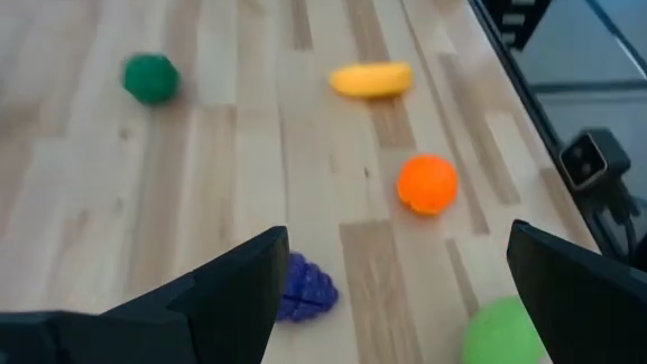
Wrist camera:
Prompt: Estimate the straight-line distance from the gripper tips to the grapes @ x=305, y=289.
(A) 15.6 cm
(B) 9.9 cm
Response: (A) 15.6 cm

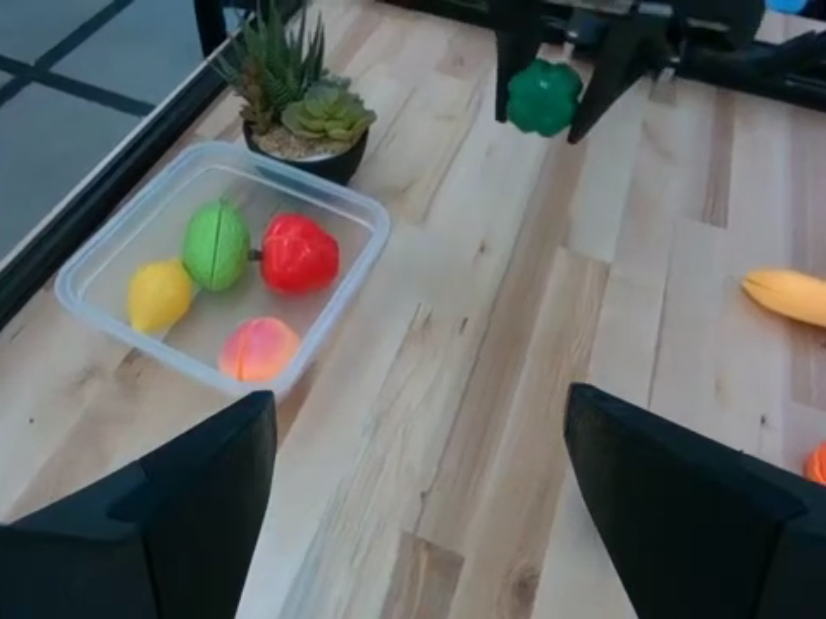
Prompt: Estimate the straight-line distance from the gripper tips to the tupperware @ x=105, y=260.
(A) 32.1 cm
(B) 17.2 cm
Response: (A) 32.1 cm

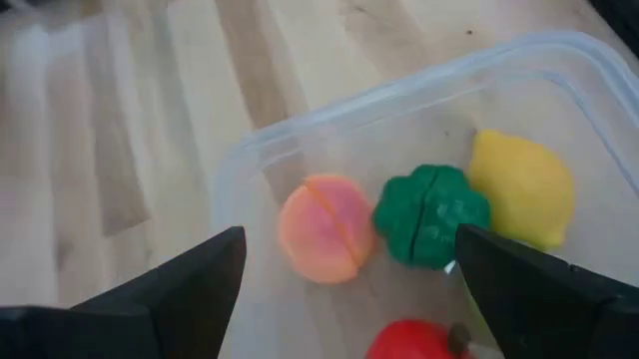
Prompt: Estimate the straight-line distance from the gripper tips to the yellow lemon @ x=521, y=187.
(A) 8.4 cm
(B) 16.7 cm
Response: (A) 8.4 cm

